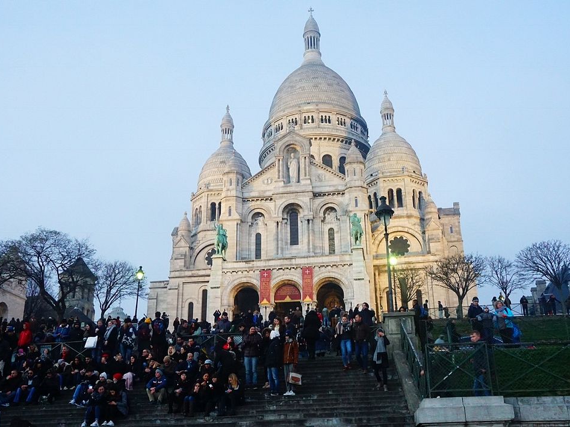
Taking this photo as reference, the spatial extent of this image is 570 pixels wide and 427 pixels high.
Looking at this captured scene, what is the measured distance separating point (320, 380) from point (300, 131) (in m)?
51.5

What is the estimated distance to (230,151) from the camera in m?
68.6

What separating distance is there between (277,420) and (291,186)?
3462 cm

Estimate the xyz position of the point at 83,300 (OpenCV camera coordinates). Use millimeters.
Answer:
(-25230, 10918, 73234)

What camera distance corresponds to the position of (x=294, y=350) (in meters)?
16.2

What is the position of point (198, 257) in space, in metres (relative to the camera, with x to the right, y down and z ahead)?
(-9.11, 4.62, 61.50)

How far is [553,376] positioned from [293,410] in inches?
247

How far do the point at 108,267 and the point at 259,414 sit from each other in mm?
41332

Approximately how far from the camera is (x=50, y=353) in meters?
20.3

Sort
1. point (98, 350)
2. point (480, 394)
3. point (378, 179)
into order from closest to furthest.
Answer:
point (480, 394), point (98, 350), point (378, 179)

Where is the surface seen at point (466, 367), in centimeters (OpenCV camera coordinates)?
(412, 351, 1304)

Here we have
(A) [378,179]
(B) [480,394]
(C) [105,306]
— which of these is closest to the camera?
(B) [480,394]

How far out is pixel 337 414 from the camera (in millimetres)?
14073

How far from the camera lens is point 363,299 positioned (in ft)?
132

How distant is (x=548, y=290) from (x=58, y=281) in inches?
2108

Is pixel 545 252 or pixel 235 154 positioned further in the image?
pixel 235 154

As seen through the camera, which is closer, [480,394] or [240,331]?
[480,394]

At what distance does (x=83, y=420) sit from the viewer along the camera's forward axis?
1558 centimetres

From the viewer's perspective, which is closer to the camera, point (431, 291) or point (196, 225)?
point (431, 291)

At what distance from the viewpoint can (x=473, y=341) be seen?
13.3m

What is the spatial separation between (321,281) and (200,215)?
2605 centimetres

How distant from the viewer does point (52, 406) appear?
16945 mm

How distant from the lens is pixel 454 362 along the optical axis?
13.1 meters
